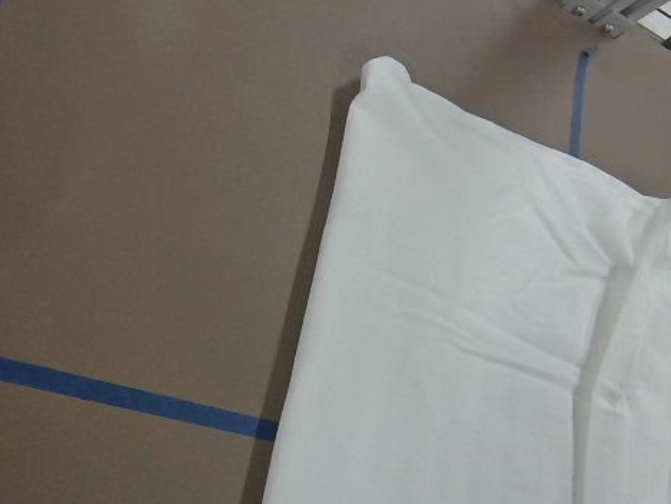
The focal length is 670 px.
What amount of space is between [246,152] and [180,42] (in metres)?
0.07

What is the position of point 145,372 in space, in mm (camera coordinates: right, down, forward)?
(-93, 59, 328)

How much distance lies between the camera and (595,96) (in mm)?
536

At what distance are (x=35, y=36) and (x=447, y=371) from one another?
0.975 ft

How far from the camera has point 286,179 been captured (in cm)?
38.9

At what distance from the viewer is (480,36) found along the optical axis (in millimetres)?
491

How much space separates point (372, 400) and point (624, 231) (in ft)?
0.86

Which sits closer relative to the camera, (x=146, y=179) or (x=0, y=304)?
(x=0, y=304)

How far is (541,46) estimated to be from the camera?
0.52 metres

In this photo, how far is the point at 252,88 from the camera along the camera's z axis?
1.287 ft

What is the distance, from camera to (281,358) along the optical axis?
362mm

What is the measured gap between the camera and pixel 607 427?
45.7cm

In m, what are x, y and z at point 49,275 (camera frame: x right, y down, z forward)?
(-0.136, 0.011, 0.318)

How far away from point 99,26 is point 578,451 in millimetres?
393

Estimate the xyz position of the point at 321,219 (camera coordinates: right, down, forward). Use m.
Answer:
(-0.008, -0.019, 0.394)

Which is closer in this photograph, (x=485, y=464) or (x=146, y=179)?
(x=146, y=179)

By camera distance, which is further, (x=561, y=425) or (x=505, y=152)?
(x=505, y=152)

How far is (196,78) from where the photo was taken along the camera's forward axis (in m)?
0.38

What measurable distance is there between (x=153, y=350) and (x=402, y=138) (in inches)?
8.22

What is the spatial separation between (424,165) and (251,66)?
12.8 centimetres

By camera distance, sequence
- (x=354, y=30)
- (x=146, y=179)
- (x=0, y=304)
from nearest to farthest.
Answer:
(x=0, y=304), (x=146, y=179), (x=354, y=30)

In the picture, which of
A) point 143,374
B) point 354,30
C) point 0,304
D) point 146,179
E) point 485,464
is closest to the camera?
point 0,304

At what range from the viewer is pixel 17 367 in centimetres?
30.3
